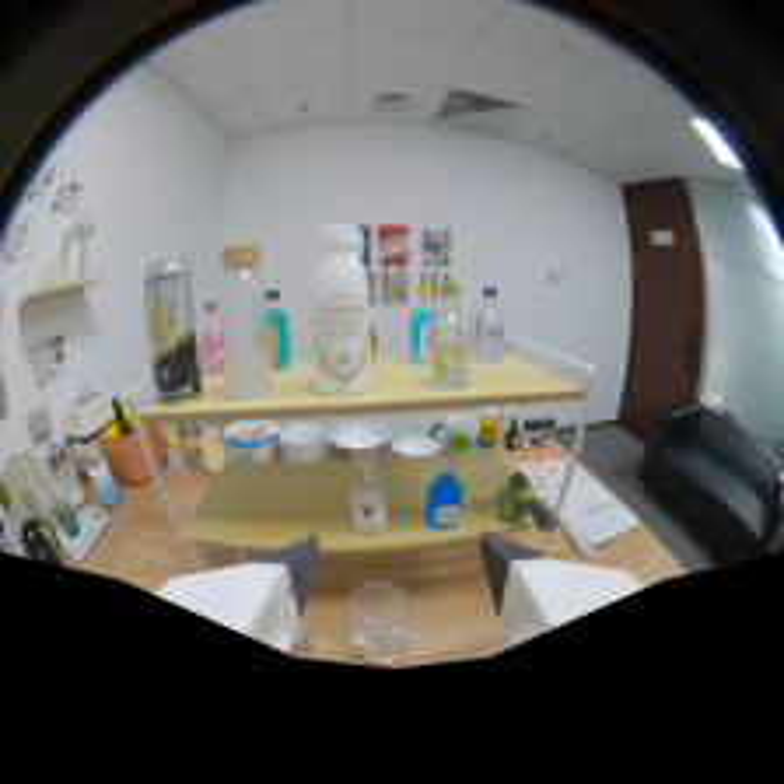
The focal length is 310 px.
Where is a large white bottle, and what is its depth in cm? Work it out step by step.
Location: (341, 309)
Opposite edges: (313, 309), (369, 309)
Size in pixels = 369 − 313 = 56 px
Real size ≈ 4.7 cm
Depth = focal length × real size ÷ size in pixels = 310 × 4.7 ÷ 56 = 26.0 cm
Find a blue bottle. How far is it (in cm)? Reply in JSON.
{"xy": [446, 502], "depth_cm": 31.7}
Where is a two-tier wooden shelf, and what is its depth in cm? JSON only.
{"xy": [393, 397], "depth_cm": 26.4}
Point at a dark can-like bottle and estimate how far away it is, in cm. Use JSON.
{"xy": [169, 330], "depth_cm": 22.7}
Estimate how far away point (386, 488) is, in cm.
41.5
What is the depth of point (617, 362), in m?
2.362
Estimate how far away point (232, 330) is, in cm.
24.1
